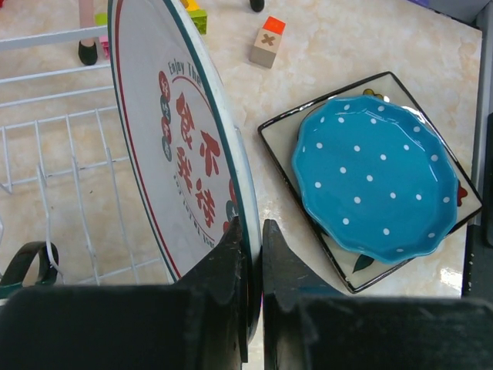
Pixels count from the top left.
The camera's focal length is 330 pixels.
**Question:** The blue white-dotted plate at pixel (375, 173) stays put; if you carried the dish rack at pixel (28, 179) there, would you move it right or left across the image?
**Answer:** right

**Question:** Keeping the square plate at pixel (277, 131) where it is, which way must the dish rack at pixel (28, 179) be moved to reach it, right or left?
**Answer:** right

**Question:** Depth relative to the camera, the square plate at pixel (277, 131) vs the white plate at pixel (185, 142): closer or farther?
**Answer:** farther

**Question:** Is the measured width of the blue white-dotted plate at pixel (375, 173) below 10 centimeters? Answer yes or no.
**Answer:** no

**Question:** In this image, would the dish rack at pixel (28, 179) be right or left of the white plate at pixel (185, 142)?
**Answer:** left

